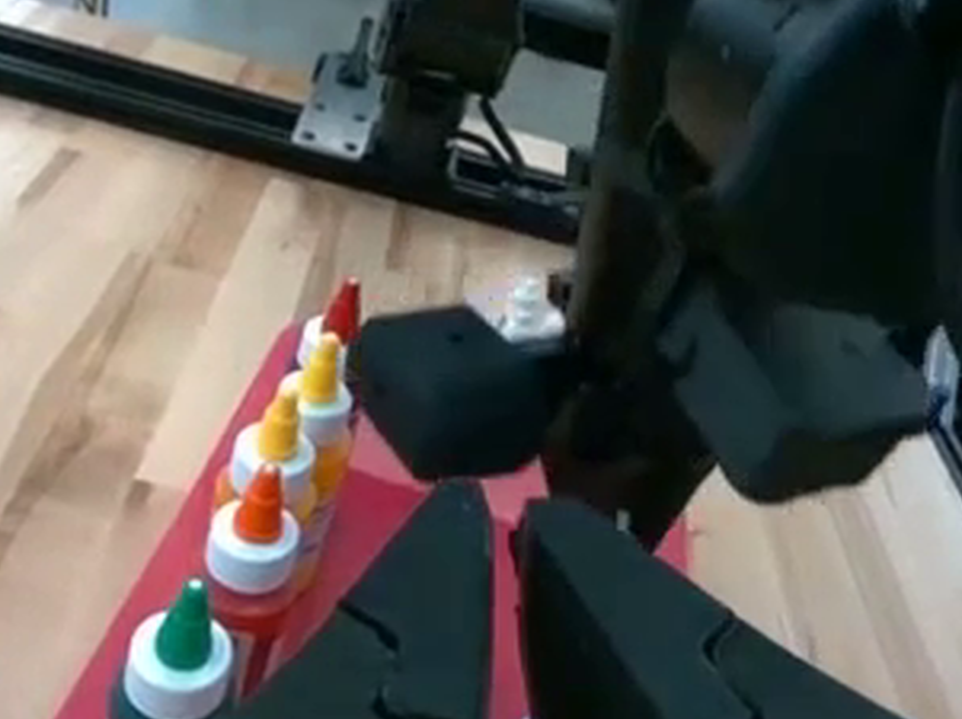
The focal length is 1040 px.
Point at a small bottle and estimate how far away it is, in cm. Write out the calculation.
Location: (167, 695)
Edges: (129, 656), (231, 656)
Size in pixels = 231 - 129 = 102 px
Physical size ≈ 2.7 cm
Depth = focal length × physical size / size in pixels = 1040 × 2.7 / 102 = 27.5 cm
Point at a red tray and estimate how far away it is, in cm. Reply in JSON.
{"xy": [381, 493], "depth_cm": 48.3}
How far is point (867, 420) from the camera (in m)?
0.249
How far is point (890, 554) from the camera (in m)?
0.545
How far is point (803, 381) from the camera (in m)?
0.253
